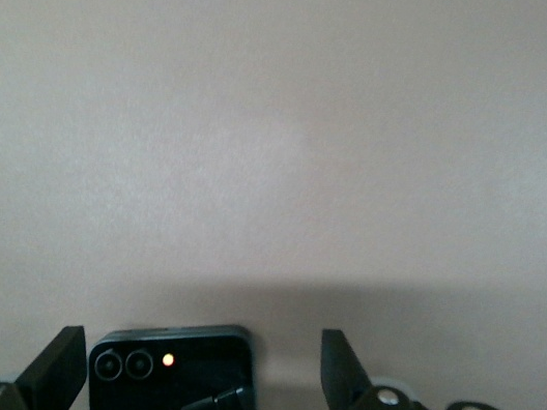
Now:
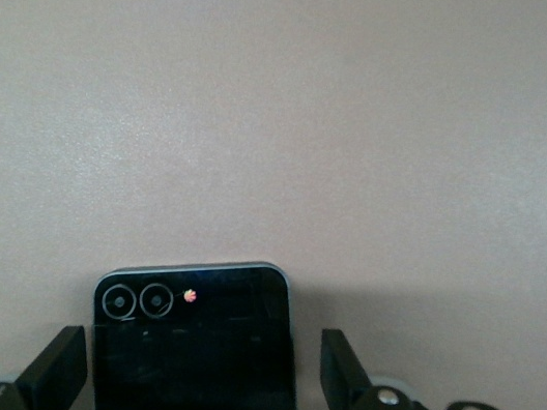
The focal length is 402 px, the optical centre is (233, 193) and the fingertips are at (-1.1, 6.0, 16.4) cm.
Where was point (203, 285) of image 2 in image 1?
[179, 351]
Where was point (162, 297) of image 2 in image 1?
[144, 361]
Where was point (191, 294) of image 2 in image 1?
[169, 358]
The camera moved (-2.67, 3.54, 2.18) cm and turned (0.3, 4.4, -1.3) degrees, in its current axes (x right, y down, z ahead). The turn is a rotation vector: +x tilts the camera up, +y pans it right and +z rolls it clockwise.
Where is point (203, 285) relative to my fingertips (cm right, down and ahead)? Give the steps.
Match in image 1: (179, 351)
Lens distortion: small
With the camera's turn undone = (179, 351) rotated by (-0.3, -4.4, 1.3) degrees = (143, 354)
Disparity in y = 354 - 285 = 69 px
Pixels from centre = 354 - 193 = 161 px
Depth = (focal length * move down - pixels from centre * move ahead) / disparity = (402 * 3.54 - 161 * 2.18) / 69 = (1423.08 - 350.98) / 69 = 1072.1 / 69 = 15.5 cm
Right of the camera = (x - centre x) * depth / focal length = (203 - 233) * 15.5 / 402 = -1.2 cm
Down from the camera = (y - centre y) * depth / focal length = (285 - 193) * 15.5 / 402 = 3.5 cm
Offset = (right, down, depth) - fingertips = (-1.2, 3.5, 15.5) - (-1.1, 6.0, 16.4) = (-0.1, -2.5, -0.9) cm
Would the fingertips close on that exact spot? no
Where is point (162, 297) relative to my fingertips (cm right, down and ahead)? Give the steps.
Match in image 1: (144, 361)
Lens distortion: small
With the camera's turn undone = (144, 361) rotated by (-0.3, -4.4, 1.3) degrees = (107, 365)
Disparity in y = 365 - 297 = 68 px
Pixels from centre = 365 - 193 = 172 px
Depth = (focal length * move down - pixels from centre * move ahead) / disparity = (402 * 3.54 - 172 * 2.18) / 68 = (1423.08 - 374.96) / 68 = 1048.12 / 68 = 15.4 cm
Right of the camera = (x - centre x) * depth / focal length = (162 - 233) * 15.4 / 402 = -2.7 cm
Down from the camera = (y - centre y) * depth / focal length = (297 - 193) * 15.4 / 402 = 4.0 cm
Offset = (right, down, depth) - fingertips = (-2.7, 4.0, 15.4) - (-1.1, 6.0, 16.4) = (-1.6, -2.0, -1.0) cm
Would the fingertips close on that exact spot? no
